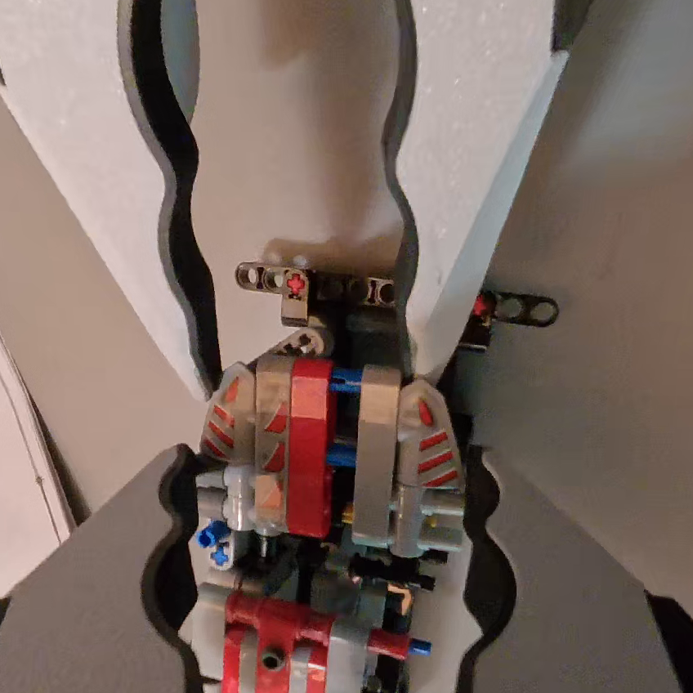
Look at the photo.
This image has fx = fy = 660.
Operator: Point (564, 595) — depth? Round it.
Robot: About 9 centimeters from the camera.
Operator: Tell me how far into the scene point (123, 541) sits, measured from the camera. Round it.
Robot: 10 centimeters.
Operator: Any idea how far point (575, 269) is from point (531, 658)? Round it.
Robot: Approximately 13 centimeters.
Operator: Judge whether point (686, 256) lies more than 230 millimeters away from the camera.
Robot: no
